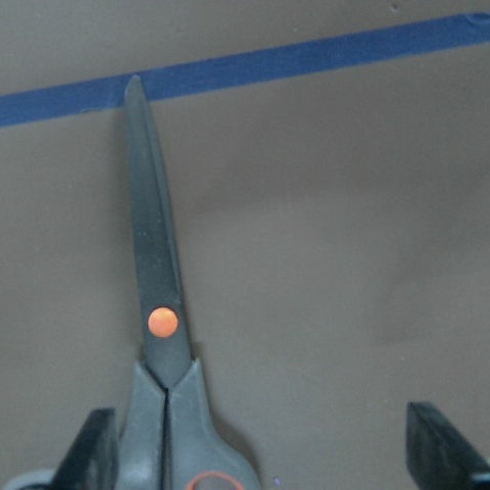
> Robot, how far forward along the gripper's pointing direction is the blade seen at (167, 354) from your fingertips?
I'd say 6 millimeters.
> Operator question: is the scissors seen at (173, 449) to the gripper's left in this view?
yep
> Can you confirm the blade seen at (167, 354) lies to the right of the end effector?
nope
